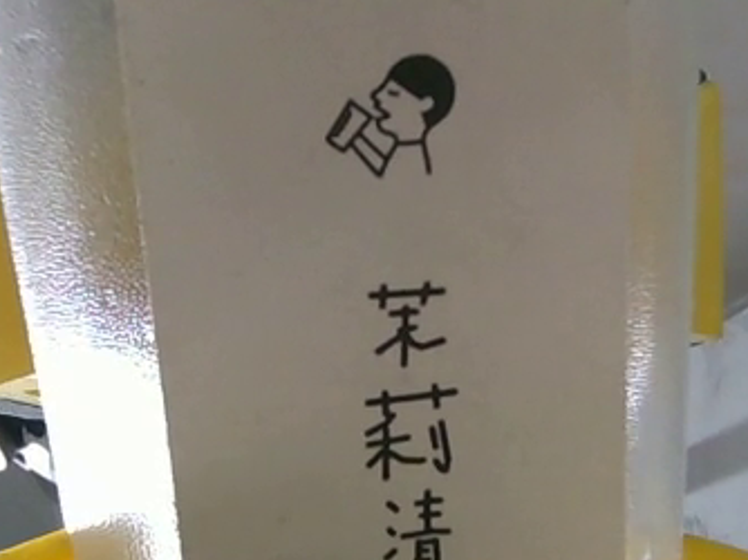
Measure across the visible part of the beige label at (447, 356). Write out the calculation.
Physical size ≈ 3.1 cm
Opposite edges: (160, 356), (623, 356)
Apparent size = 623 − 160 = 463 px
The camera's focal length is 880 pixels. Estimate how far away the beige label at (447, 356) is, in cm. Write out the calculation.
Distance = focal length × physical size / apparent size = 880 × 3.1 / 463 = 5.9 cm
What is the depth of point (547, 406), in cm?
6.0
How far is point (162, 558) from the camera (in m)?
0.063
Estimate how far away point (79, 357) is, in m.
0.063
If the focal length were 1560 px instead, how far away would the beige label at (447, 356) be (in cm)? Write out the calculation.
Distance = focal length × physical size / apparent size = 1560 × 3.1 / 463 = 10.4 cm
